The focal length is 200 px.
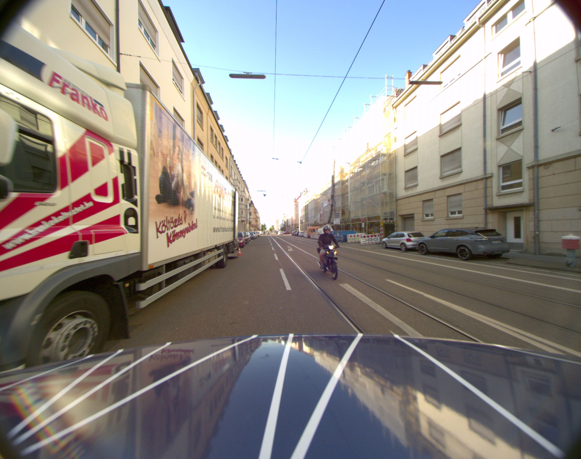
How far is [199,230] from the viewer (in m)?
5.75

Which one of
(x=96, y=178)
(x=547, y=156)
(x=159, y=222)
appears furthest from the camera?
(x=547, y=156)

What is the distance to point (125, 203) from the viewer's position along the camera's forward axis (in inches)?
118

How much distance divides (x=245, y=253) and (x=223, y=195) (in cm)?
828

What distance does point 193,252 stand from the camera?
530cm

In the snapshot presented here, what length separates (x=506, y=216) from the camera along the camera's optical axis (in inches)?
474

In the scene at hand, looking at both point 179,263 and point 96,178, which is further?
point 179,263

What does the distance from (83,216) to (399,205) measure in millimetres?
23220

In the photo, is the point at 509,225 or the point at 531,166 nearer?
the point at 531,166

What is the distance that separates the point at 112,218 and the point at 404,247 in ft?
52.3

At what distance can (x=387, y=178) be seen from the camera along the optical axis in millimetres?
22170

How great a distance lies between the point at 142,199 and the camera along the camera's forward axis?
3132 mm

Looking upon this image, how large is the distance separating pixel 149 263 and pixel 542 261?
15074 millimetres

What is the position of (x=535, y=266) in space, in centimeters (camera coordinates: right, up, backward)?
(1000, -142, -837)

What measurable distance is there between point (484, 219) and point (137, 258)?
1749 cm

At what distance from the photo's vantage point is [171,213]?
4.07 meters

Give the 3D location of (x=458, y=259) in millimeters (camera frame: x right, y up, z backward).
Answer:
(9043, -1485, -11064)

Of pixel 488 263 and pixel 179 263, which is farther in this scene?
pixel 488 263

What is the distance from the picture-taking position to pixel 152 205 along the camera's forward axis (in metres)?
3.41

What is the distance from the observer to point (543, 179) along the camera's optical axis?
10.0 m

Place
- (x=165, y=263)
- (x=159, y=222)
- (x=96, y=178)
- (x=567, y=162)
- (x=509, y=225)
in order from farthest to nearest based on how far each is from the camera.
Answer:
(x=509, y=225)
(x=567, y=162)
(x=165, y=263)
(x=159, y=222)
(x=96, y=178)

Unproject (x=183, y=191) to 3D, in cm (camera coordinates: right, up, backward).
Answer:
(-245, 91, -463)

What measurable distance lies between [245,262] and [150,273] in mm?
8452
